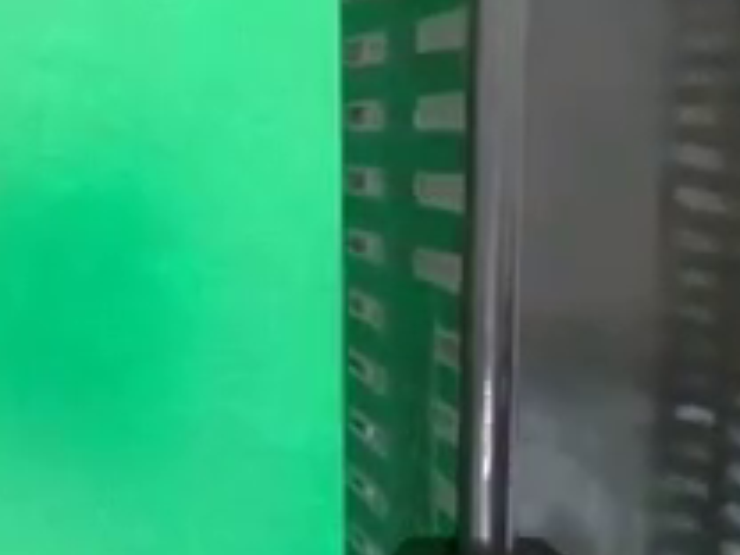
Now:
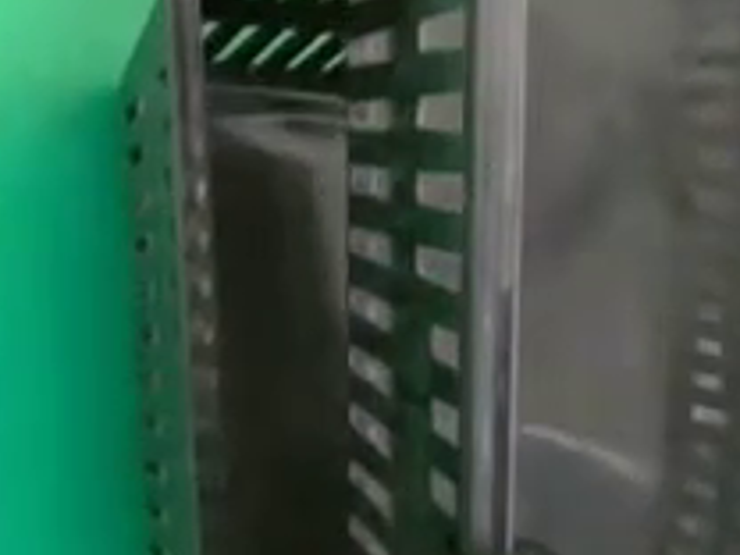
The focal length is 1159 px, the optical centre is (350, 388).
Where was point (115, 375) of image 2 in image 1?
hidden
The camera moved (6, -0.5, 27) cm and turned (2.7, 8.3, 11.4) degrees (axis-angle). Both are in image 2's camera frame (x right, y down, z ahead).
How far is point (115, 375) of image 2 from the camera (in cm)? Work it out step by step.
Match in image 1: hidden, so can't triangulate
Depth by eye ~ 18.7 cm
